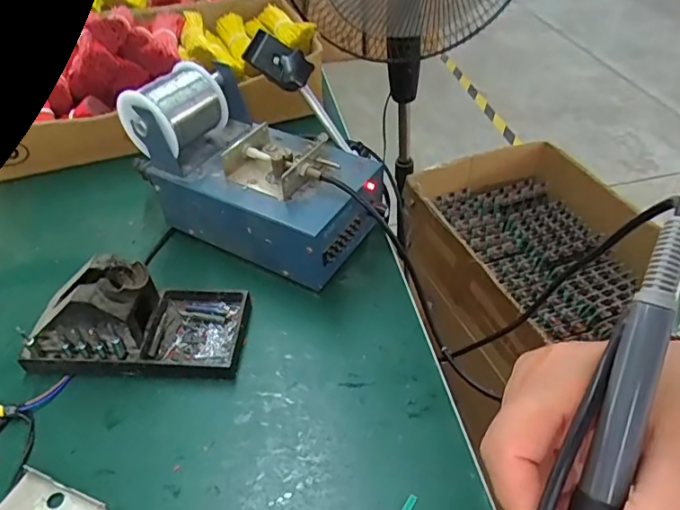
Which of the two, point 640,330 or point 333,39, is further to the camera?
point 333,39

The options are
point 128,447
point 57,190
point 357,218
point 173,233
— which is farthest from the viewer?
point 57,190

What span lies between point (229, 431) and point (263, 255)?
156mm

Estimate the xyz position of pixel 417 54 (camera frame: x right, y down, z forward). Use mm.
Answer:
(157, -408, 1048)

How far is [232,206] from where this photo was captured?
1.429 feet

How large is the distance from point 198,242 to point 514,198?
2.168 ft

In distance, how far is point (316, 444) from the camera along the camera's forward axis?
0.35 metres

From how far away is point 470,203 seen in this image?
3.090 ft

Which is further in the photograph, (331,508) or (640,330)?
(331,508)

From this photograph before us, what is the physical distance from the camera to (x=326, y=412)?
366mm

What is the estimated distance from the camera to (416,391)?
373 millimetres

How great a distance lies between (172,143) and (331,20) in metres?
0.56

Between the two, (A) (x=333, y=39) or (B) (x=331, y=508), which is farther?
(A) (x=333, y=39)

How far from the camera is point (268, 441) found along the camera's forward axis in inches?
13.90

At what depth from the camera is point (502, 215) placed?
3.137ft

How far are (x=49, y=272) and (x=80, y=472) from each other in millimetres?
214

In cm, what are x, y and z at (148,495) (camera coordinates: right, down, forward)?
(-12.2, 15.3, 32.8)

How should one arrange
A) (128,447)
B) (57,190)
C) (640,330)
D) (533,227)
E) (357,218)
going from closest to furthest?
(640,330)
(128,447)
(357,218)
(57,190)
(533,227)

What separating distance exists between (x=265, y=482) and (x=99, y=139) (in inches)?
19.54

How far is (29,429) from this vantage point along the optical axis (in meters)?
0.36

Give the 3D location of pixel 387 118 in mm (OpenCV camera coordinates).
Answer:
(113, -324, 1220)

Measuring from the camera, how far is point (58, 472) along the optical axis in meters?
0.34

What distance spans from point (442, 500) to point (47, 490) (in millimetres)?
250
